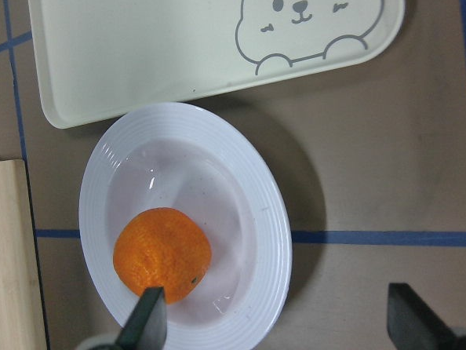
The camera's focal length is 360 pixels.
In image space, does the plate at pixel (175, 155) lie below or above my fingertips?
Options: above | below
above
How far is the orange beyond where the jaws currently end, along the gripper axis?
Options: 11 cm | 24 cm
11 cm
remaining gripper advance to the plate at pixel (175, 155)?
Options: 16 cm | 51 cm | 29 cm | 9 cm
16 cm
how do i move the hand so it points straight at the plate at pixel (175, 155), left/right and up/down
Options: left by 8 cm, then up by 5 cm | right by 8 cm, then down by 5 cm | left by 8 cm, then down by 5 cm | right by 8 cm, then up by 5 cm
left by 8 cm, then up by 5 cm
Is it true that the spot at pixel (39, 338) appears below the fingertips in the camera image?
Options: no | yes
yes
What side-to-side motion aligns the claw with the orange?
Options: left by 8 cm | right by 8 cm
left by 8 cm
